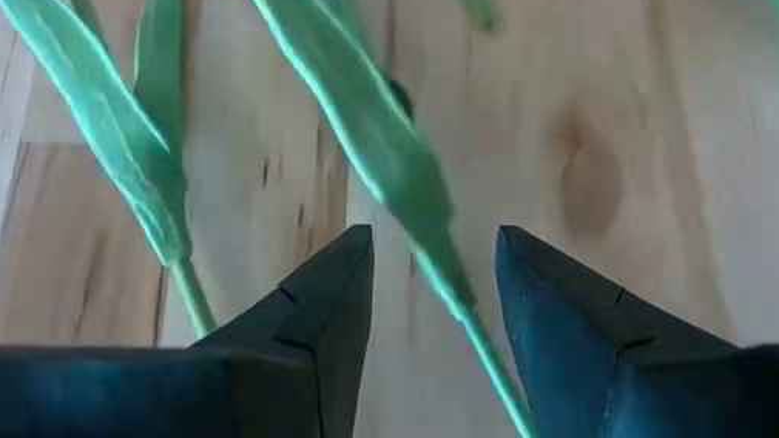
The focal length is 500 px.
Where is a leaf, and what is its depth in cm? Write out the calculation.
Location: (161, 20)
Edges: (136, 39), (182, 40)
Size in the image = √((182 - 136)² + (40 - 39)²) = 46 px
Physical size ≈ 1.3 cm
Distance = focal length · physical size / size in the image = 500 · 1.3 / 46 = 14.1 cm
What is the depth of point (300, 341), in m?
0.059
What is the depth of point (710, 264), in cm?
12.9
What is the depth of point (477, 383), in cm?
11.9
